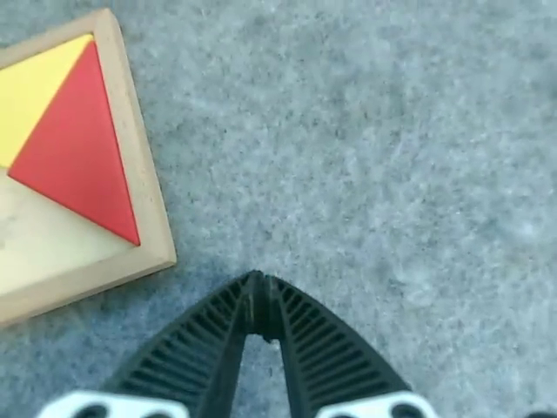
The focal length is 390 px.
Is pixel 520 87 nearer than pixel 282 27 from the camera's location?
Yes

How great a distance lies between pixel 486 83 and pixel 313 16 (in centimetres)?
7.5

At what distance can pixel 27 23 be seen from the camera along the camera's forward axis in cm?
19.1

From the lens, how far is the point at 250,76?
0.166 meters

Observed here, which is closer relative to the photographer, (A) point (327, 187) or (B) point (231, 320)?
(B) point (231, 320)

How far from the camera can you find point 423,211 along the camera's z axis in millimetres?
142

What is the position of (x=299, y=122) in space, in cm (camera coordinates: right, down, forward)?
(0.4, -3.5, 15.8)

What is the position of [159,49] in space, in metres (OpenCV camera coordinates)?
(-0.057, -0.071, 0.176)

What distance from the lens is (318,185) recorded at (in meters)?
0.150

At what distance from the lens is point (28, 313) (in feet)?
0.480

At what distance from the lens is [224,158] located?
159 millimetres

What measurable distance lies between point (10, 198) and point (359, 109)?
14.9 cm

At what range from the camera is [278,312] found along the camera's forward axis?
11.2 centimetres

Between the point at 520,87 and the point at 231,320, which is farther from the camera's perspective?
the point at 520,87

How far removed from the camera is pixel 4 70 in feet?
0.570

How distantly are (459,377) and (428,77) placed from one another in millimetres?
108

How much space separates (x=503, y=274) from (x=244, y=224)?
0.093 m

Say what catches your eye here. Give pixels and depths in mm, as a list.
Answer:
- red triangle (74, 149): 158 mm
